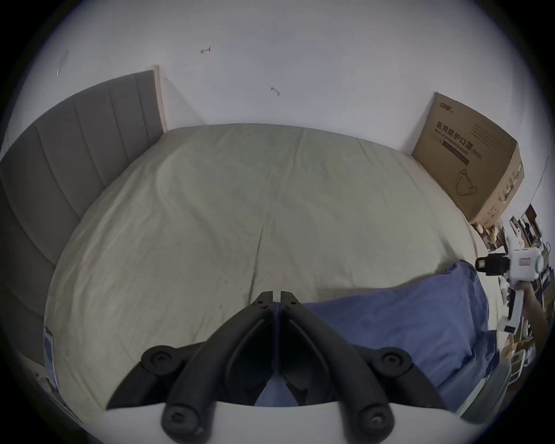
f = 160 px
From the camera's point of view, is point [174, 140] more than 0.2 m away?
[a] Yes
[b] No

a

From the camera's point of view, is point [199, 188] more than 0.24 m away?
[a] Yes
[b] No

a

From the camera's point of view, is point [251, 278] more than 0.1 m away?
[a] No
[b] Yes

b

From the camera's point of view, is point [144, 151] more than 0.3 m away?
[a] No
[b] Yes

b

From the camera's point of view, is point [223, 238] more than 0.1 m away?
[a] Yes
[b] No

a

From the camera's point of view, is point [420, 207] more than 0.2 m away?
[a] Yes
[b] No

a

